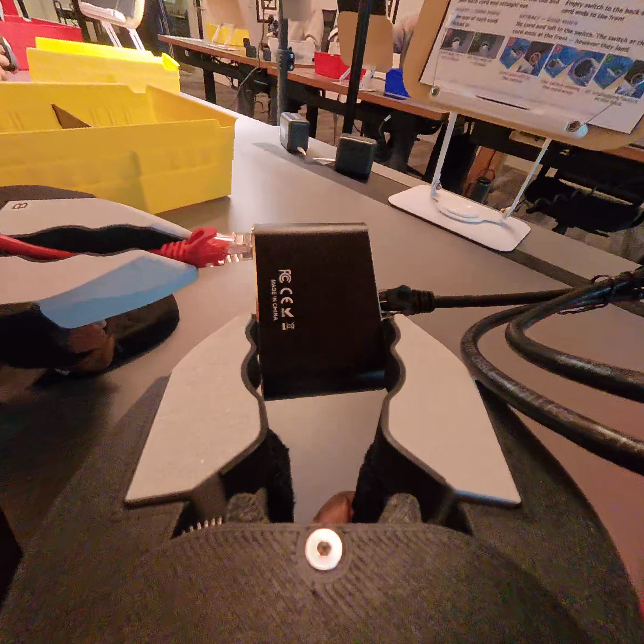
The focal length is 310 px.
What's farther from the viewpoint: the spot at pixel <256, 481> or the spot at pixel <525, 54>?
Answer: the spot at pixel <525, 54>
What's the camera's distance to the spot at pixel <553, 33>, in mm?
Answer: 391 millimeters
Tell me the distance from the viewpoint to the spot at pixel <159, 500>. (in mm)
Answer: 59 millimeters
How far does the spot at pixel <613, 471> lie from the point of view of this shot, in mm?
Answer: 225 millimeters
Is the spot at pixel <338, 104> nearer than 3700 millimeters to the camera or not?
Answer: yes
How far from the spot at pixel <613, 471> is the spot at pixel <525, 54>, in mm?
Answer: 491 millimeters
